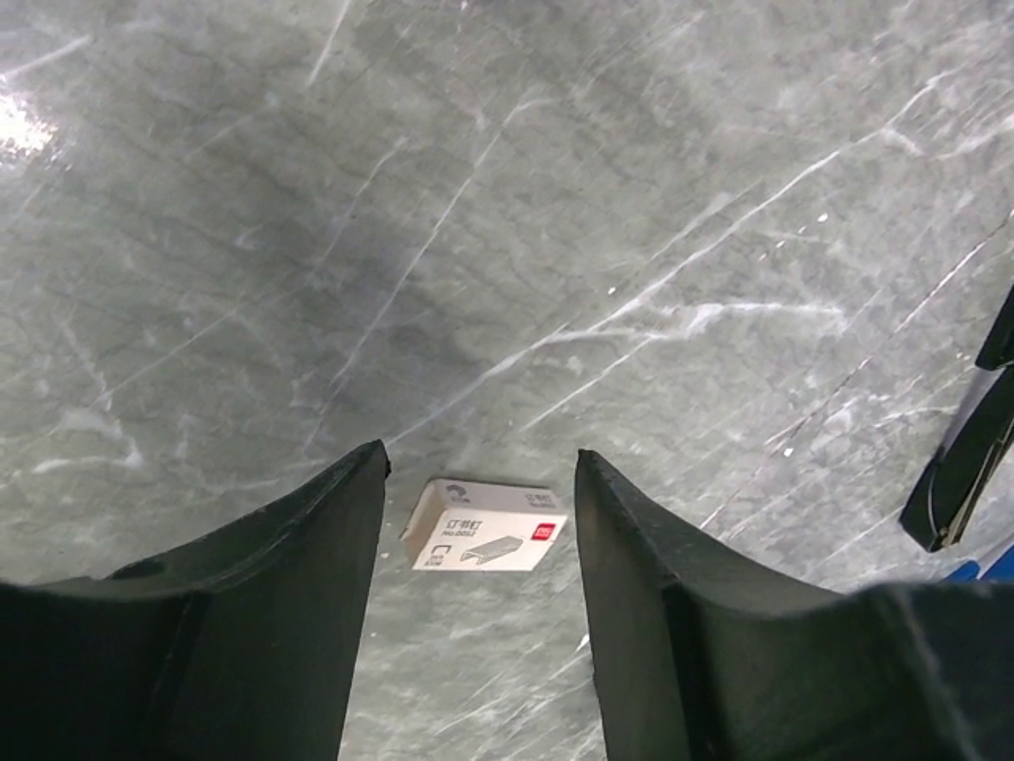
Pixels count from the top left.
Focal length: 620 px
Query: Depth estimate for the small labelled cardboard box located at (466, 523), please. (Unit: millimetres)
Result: The camera is 214 mm from the small labelled cardboard box located at (466, 523).
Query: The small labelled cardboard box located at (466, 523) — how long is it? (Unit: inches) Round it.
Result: Maybe 2 in.
